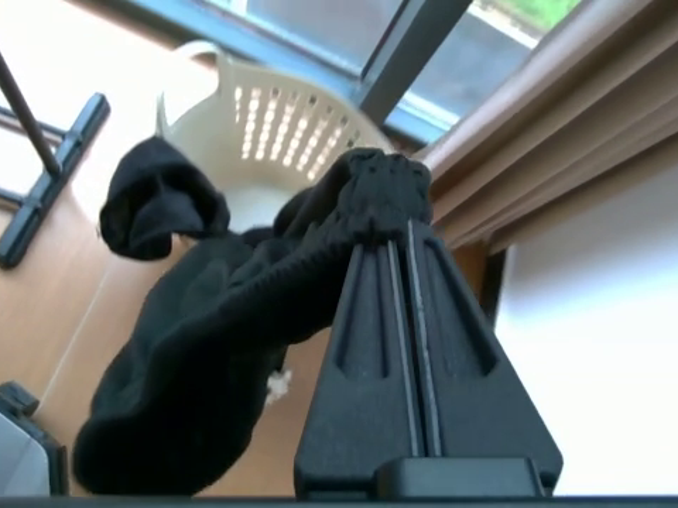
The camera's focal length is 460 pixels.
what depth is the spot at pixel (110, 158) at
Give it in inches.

The depth is 36.5 inches.

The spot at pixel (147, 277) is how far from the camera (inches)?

About 35.5 inches.

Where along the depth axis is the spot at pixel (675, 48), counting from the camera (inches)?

The spot at pixel (675, 48) sits about 21.2 inches away.

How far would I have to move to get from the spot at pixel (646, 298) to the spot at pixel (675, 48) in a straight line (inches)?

Approximately 14.3 inches.

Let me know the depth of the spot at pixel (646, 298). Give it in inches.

27.1 inches from the camera.

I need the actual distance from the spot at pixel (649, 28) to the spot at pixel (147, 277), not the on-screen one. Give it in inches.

35.0 inches or so.

